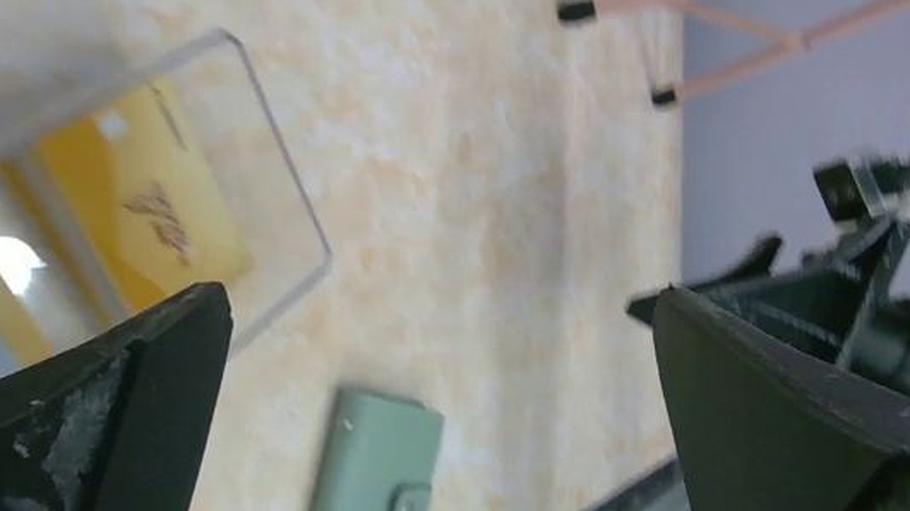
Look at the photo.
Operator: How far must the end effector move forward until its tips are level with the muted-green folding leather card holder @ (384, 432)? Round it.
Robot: It's 0.08 m.
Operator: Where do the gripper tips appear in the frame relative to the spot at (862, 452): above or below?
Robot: The gripper tips appear above the spot at (862, 452) in the frame.
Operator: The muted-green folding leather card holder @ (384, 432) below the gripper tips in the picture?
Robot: Yes.
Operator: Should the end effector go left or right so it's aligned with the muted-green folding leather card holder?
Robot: Going by the photo, left.
